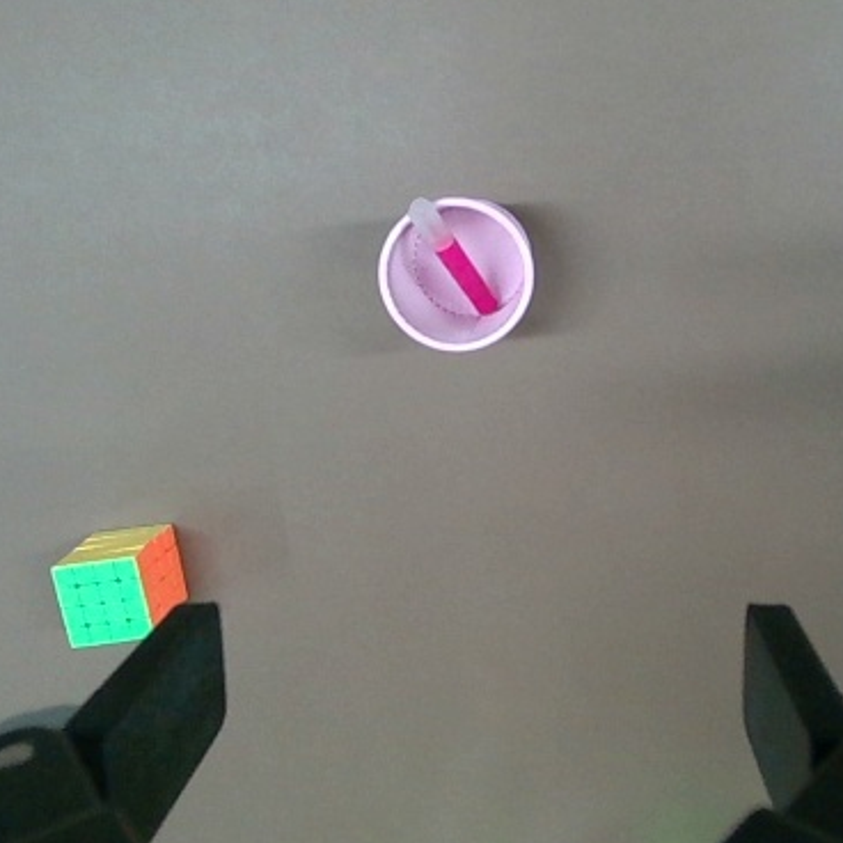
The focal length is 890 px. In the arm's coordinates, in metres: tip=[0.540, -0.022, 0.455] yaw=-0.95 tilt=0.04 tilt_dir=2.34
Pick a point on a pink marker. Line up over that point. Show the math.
Pink marker: at (424, 216)
Going straight down, the gripper lands at: (550, 351)
Offset right in the picture ≈ -0.067 m
Offset up in the picture ≈ 0.092 m
Picture right, in the arm's axes = (cos(yaw), sin(yaw)) = (cos(-0.95), sin(-0.95)) = (0.582, -0.813)
Picture up, in the arm's axes = (-sin(yaw), cos(yaw)) = (0.813, 0.582)
Move = offset right · picture right + offset up · picture up = -0.067 · (0.582, -0.813) + 0.092 · (0.813, 0.582) = (0.036, 0.108) m
Goal = tip + move = (0.540, -0.022) + (0.036, 0.108) = (0.576, 0.086) m
Distance to move = √(0.036² + 0.108²) = 0.114 m
Lined up already (within 0.02 m)? 0.114 ≥ 0.02, so no
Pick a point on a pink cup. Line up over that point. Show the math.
Pink cup: at (424, 301)
Going straight down, the gripper lands at: (550, 351)
Offset right in the picture ≈ -0.082 m
Offset up in the picture ≈ 0.038 m
Picture right, in the arm's axes = (cos(yaw), sin(yaw)) = (cos(-0.95), sin(-0.95)) = (0.582, -0.813)
Picture up, in the arm's axes = (-sin(yaw), cos(yaw)) = (0.813, 0.582)
Move = offset right · picture right + offset up · picture up = -0.082 · (0.582, -0.813) + 0.038 · (0.813, 0.582) = (-0.017, 0.089) m
Goal = tip + move = (0.540, -0.022) + (-0.017, 0.089) = (0.523, 0.067) m
Distance to move = √((-0.017)² + 0.089²) = 0.091 m
Lined up already (within 0.02 m)? 0.091 ≥ 0.02, so no
